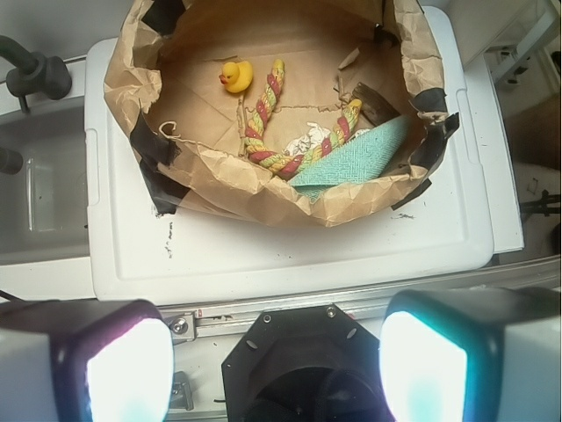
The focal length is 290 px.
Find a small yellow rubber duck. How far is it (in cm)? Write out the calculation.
Location: (237, 76)
Endpoints: (219, 76), (252, 76)
Size in pixels = 252 - 219 = 33 px
Real size: about 3.5 cm
Distance = focal length * real size / size in pixels = 290 * 3.5 / 33 = 30.8 cm
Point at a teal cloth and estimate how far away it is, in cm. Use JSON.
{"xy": [360, 160], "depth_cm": 25.6}
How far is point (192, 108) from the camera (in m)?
0.321
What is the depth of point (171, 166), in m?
0.201
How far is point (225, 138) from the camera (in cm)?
31.5
